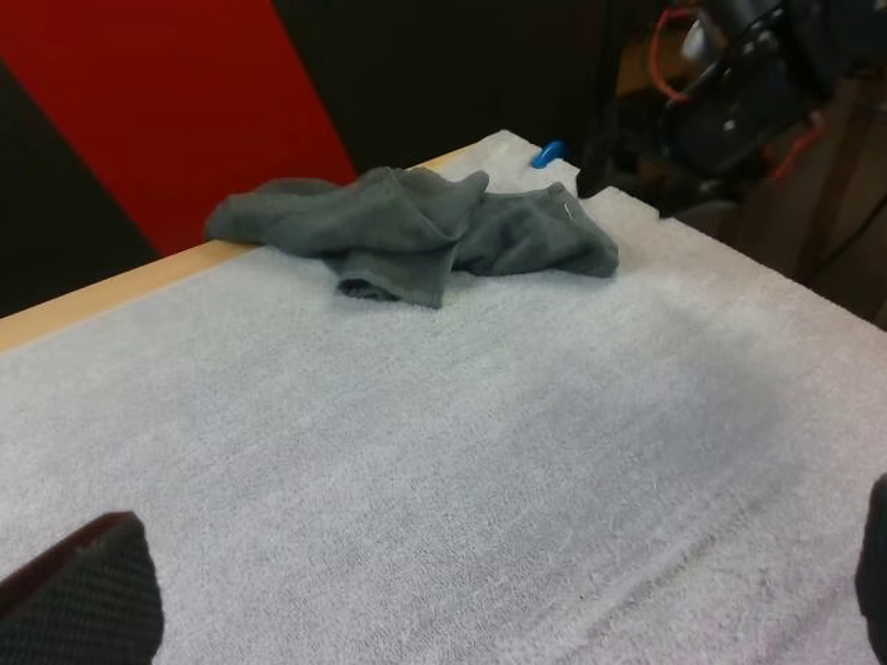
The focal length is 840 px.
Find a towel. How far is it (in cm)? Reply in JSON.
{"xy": [392, 232], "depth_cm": 69.6}
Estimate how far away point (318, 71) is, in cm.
103.9
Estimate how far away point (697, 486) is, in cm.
52.1
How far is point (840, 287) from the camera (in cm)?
156.5
